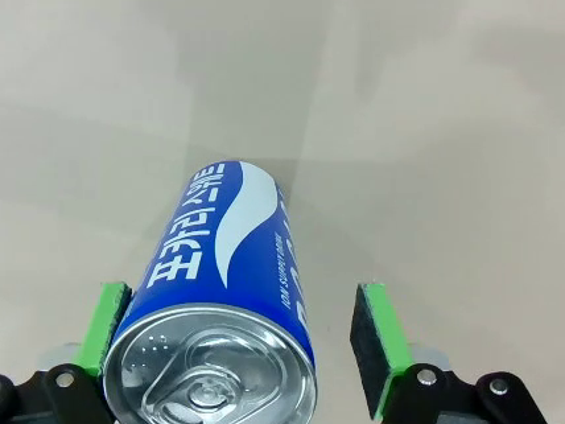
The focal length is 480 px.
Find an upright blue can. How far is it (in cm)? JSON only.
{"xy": [222, 336], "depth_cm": 10.4}
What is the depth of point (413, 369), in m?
0.099
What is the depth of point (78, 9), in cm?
20.7
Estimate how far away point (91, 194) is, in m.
0.235
